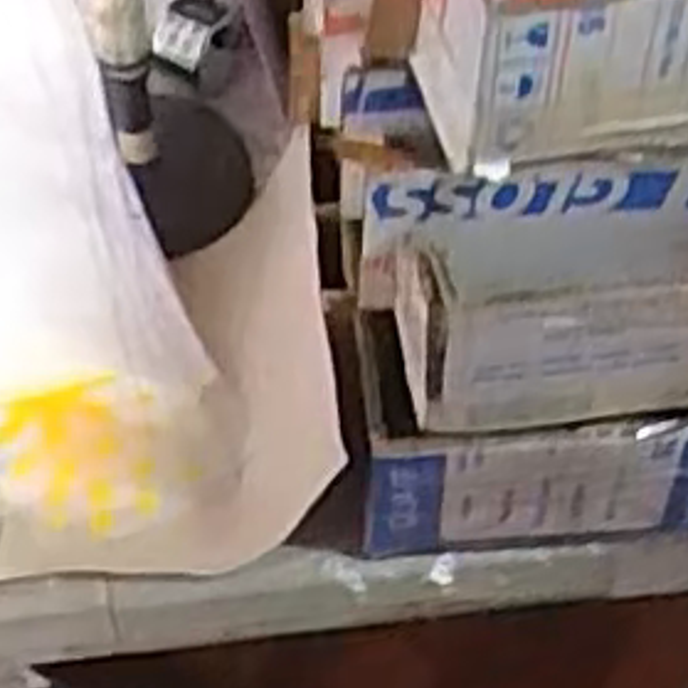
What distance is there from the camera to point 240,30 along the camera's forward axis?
811mm

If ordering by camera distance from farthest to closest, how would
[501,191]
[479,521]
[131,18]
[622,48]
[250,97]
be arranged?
[250,97] → [131,18] → [479,521] → [501,191] → [622,48]

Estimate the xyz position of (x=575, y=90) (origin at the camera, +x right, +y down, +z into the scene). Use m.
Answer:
(0.080, -0.087, 0.521)

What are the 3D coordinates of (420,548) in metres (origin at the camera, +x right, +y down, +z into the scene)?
(0.032, 0.086, 0.629)

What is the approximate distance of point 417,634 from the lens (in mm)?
1466

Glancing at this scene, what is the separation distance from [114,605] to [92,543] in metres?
0.027

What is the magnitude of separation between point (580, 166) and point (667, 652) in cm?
96.4

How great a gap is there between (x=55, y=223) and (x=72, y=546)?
0.173 m

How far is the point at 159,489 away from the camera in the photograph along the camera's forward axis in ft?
2.161

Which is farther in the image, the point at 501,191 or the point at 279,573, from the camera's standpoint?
the point at 279,573

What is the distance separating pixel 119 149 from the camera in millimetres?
770

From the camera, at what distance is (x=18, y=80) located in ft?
2.772

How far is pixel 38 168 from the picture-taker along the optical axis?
76.1 centimetres

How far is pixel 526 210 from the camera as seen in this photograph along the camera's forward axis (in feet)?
1.867

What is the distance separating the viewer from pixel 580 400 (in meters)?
0.568

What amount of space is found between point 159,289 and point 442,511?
190 millimetres

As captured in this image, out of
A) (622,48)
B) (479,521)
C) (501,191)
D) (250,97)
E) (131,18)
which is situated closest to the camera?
(622,48)

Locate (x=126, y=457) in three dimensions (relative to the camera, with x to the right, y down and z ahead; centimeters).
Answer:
(-9.4, 5.0, 66.2)

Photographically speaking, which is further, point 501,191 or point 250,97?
point 250,97

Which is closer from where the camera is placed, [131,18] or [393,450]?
[393,450]

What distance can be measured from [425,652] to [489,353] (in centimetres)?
98.6

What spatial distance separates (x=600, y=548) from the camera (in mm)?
639

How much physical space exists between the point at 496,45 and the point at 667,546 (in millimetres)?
250
